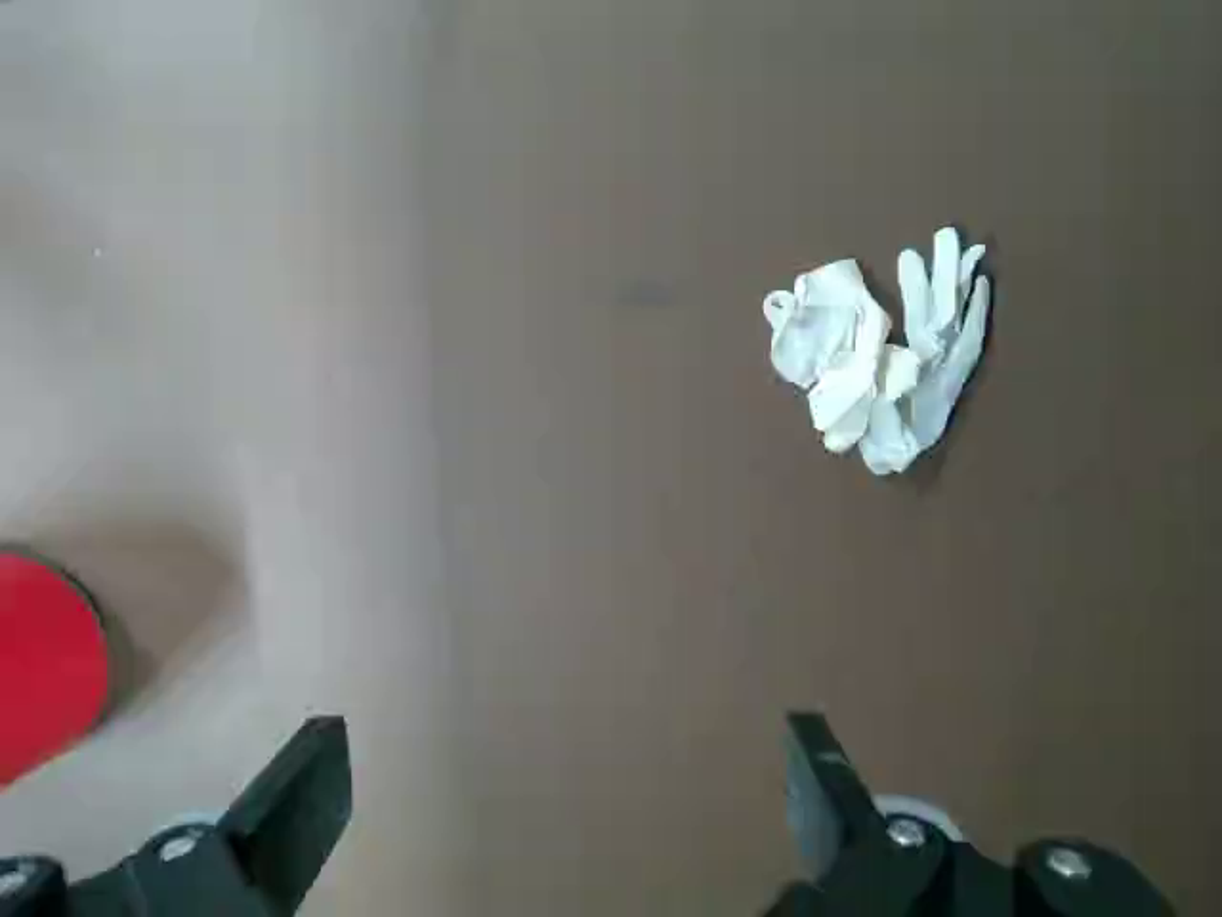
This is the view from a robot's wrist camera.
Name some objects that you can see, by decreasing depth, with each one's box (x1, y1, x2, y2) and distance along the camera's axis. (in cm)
- white glove: [764, 227, 989, 476]; 57.3 cm
- red round object: [0, 552, 107, 785]; 56.1 cm

